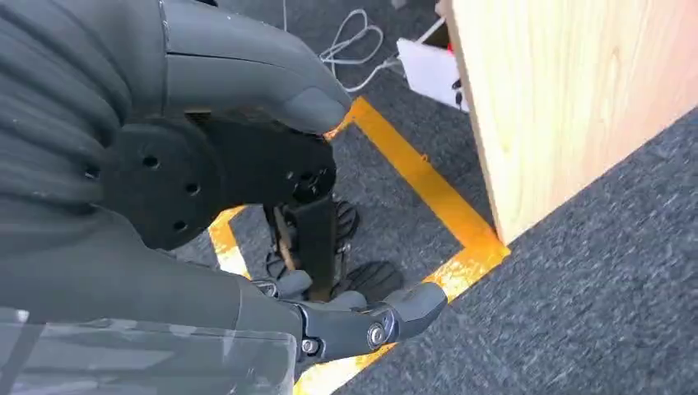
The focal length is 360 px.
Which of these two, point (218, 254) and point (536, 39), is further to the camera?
point (218, 254)

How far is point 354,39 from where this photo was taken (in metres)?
1.083

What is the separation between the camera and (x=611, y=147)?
0.554 meters

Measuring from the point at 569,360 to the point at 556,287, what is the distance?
0.106 m

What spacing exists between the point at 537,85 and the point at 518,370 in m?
0.409

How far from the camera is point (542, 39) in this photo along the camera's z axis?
0.323 meters

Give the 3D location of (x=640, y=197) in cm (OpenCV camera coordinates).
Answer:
(47.6, -0.5, 57.5)

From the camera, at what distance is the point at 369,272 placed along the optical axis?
67.8 cm

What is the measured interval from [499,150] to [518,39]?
0.131 m

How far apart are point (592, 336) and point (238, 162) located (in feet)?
1.789

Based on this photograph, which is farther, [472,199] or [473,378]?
[472,199]

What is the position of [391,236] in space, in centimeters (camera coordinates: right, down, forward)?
(8.3, 7.3, 71.0)

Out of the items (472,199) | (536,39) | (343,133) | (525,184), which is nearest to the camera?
(536,39)

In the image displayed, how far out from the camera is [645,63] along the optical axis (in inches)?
17.39

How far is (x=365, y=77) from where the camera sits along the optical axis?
980 mm

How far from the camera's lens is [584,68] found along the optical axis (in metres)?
0.383

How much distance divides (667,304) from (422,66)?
613 mm

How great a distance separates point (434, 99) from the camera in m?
0.847

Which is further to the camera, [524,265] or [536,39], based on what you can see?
[524,265]

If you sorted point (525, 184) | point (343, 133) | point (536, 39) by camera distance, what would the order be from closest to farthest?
1. point (536, 39)
2. point (525, 184)
3. point (343, 133)

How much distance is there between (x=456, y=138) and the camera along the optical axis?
767 mm

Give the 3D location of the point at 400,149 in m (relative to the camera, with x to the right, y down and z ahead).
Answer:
(0.115, -0.115, 0.808)

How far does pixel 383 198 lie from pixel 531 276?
316 millimetres
